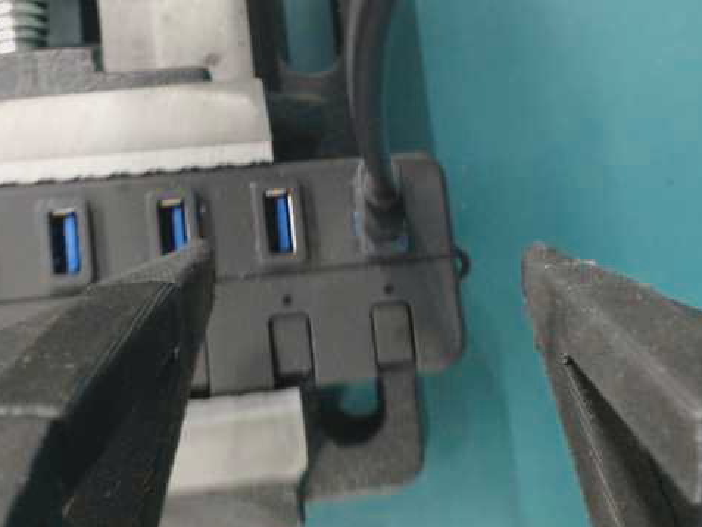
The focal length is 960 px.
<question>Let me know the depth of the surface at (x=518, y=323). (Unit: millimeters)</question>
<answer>248 mm</answer>
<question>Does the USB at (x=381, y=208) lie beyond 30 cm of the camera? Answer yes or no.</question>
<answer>No</answer>
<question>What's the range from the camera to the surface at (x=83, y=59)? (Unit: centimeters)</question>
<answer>19.6 cm</answer>
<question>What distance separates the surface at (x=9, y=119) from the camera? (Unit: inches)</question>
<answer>7.4 in</answer>
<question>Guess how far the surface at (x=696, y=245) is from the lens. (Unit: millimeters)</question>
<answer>256 mm</answer>
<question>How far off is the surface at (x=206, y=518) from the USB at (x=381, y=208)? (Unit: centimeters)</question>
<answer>7.4 cm</answer>
